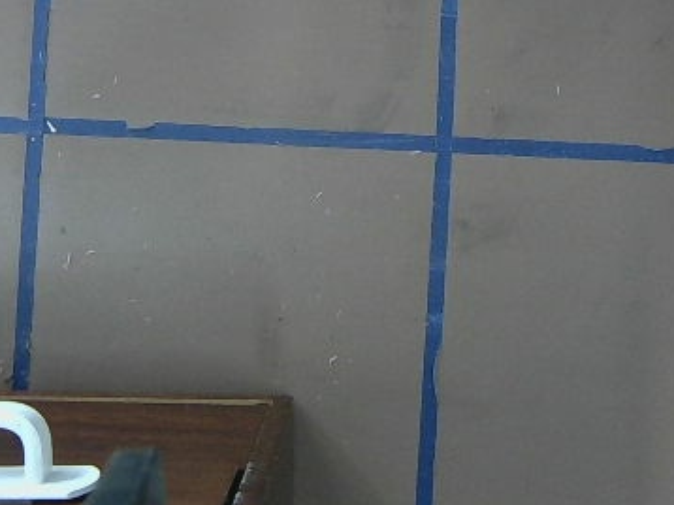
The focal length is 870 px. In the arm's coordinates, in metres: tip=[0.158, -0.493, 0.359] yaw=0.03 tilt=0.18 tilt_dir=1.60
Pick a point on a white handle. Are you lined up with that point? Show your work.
White handle: at (42, 481)
Spot straight below the gripper: (386, 291)
Offset right in the image ≈ -0.156 m
Offset up in the image ≈ -0.067 m
Image right, in the arm's axes = (cos(yaw), sin(yaw)) = (cos(0.03), sin(0.03)) = (1.000, 0.030)
Image up, in the arm's axes = (-sin(yaw), cos(yaw)) = (-0.030, 1.000)
Move = offset right · image right + offset up · image up = -0.156 · (1.000, 0.030) + (-0.067) · (-0.030, 1.000) = (-0.154, -0.072) m
New position = tip + move = (0.158, -0.493) + (-0.154, -0.072) = (0.004, -0.565) m
Distance to move = √((-0.154)² + (-0.072)²) = 0.170 m
Lined up (within 0.02 m)? 0.170 ≥ 0.02, so no
